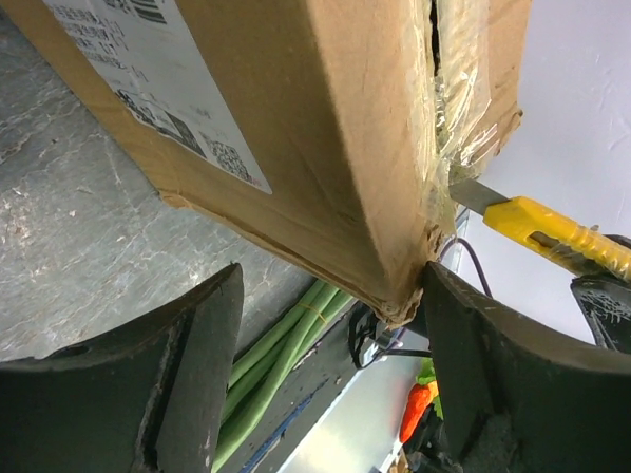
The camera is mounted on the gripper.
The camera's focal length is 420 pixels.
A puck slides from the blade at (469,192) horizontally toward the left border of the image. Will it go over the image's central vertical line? yes
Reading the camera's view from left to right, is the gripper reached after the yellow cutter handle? no
